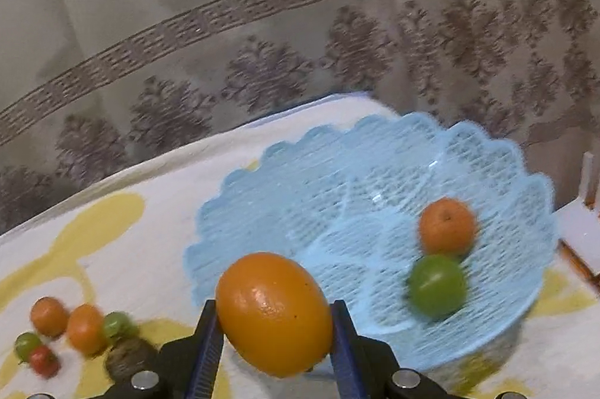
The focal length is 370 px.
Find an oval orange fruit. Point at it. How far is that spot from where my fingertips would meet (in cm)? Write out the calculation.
Where the fingertips would meet: pixel (275, 321), depth ≈ 12.9 cm
Oval orange fruit: pixel (274, 314), depth ≈ 10.4 cm
Forward = object depth - fingertip depth = 10.4 - 12.9 = -2.5 cm
Right of the fingertips ≈ 0.0 cm
Down from the fingertips ≈ -0.9 cm
Distance = sqrt(forward^2 + right^2 + down^2) = sqrt((-2.5)^2 + 0.0^2 + (-0.9)^2) = 2.7 cm
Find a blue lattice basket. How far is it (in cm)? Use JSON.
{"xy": [335, 163], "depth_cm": 28.5}
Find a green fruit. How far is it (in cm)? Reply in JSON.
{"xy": [436, 285], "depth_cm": 17.0}
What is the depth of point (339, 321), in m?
0.11
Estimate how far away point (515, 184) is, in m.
0.19
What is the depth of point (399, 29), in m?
0.43
